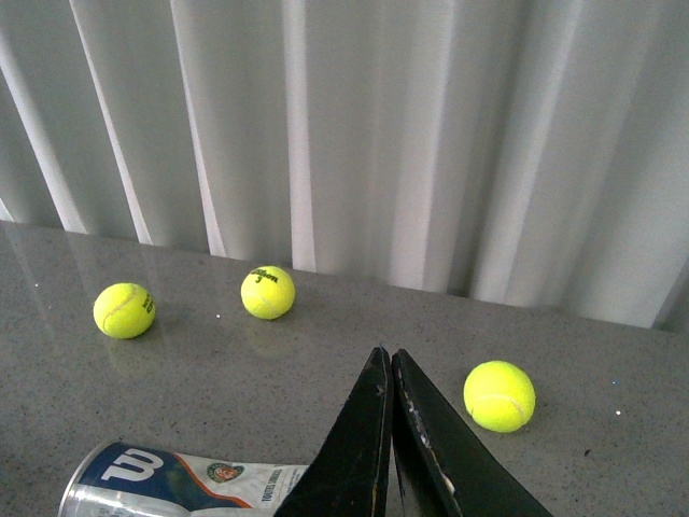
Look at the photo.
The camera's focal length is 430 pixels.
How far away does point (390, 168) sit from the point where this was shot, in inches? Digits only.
22.9
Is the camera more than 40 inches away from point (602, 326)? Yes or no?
No.
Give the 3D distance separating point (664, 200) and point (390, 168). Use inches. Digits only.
12.9
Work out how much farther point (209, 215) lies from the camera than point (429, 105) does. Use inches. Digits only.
6.6
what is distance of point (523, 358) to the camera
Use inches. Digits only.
20.7
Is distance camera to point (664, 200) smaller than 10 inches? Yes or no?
No.
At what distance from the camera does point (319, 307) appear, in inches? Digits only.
23.7
